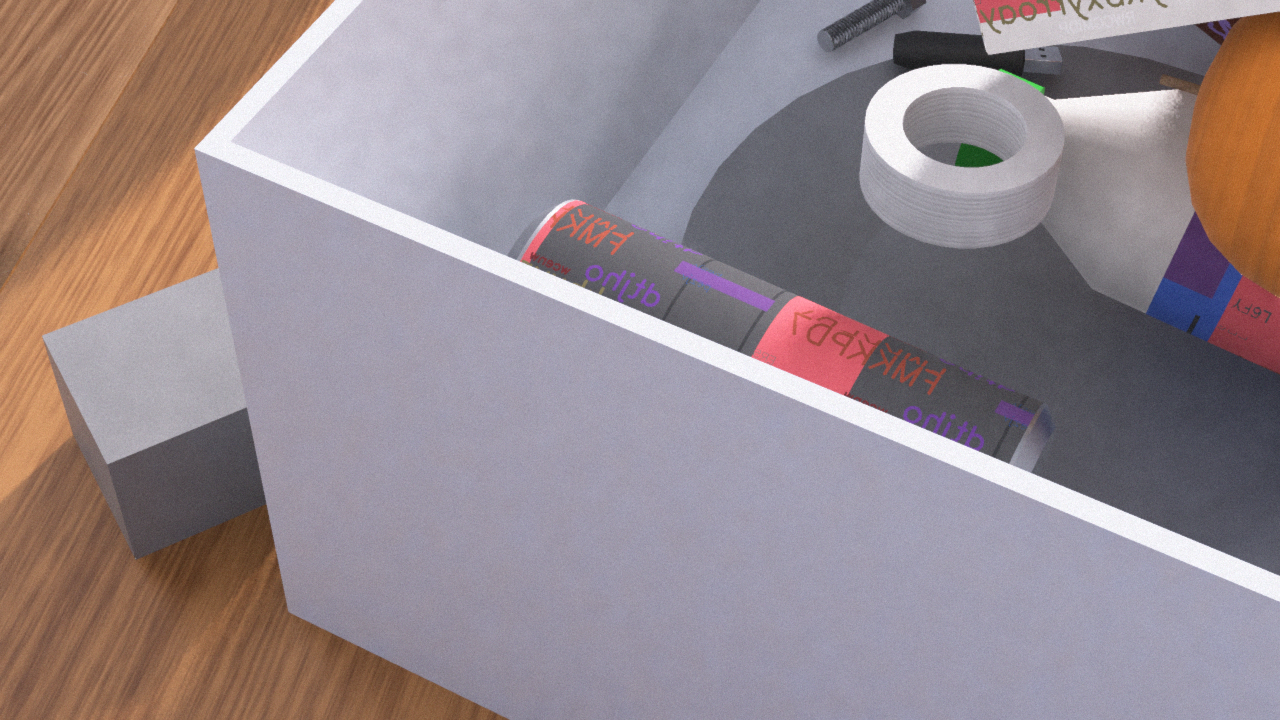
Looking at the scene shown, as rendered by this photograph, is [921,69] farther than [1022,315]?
No

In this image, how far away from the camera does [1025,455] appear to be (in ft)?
1.50

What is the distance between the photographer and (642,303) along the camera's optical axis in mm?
478

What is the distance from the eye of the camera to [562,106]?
559 millimetres

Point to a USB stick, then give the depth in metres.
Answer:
(970, 52), 0.634 metres

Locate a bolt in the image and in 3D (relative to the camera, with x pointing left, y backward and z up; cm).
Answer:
(864, 21), at (-7.4, -66.9, 11.1)

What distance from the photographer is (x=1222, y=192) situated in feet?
1.53

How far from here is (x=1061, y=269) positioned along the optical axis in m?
0.61

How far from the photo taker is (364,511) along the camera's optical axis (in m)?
0.47

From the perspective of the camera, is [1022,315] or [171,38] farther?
[171,38]

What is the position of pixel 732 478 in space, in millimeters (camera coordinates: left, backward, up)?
(-18, -392, -23)

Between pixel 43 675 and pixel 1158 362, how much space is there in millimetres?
318

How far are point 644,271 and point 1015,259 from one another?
16.9cm

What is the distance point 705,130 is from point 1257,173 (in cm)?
22.5

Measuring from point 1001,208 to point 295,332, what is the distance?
7.27 inches

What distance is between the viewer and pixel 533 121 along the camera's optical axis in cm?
54.4

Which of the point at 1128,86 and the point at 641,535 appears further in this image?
the point at 1128,86

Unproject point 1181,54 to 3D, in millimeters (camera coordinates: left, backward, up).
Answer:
(-179, -674, 101)

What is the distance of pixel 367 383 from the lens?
433 mm
